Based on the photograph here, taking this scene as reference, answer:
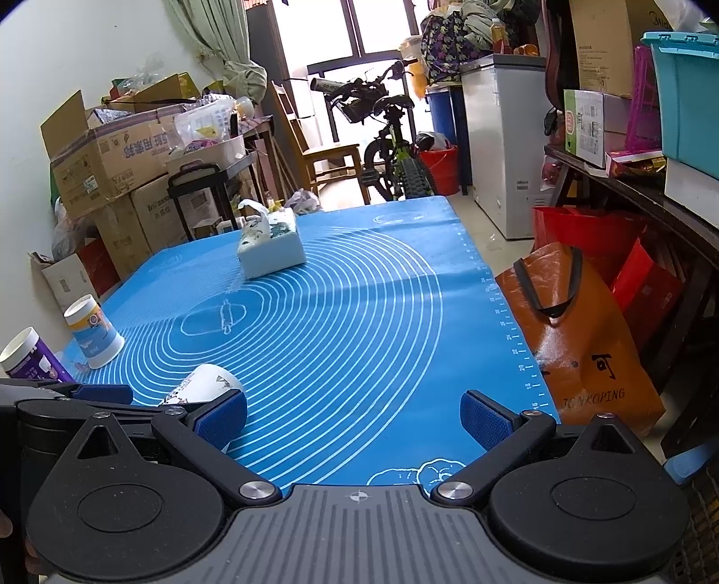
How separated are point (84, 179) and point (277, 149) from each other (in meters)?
1.282

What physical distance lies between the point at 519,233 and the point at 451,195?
0.773m

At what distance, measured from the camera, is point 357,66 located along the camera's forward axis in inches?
91.79

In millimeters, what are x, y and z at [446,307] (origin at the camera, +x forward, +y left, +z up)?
(321, -87, 9)

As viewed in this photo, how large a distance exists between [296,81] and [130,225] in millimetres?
1859

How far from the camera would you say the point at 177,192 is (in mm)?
819

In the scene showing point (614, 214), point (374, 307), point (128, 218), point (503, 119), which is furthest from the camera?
point (503, 119)

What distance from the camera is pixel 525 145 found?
42.30 inches

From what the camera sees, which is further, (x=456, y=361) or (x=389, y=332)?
(x=389, y=332)

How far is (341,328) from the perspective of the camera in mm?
325

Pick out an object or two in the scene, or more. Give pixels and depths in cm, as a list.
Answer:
- orange bag (580, 332): 49.1 cm

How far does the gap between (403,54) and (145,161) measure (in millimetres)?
2332

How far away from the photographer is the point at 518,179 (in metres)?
1.176

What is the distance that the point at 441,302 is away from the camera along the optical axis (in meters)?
0.329

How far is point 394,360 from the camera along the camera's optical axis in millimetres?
275

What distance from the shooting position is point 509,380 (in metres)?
0.232

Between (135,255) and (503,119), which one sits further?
(503,119)

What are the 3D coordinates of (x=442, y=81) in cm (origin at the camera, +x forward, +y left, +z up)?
(148.0, -46.7, 129.2)
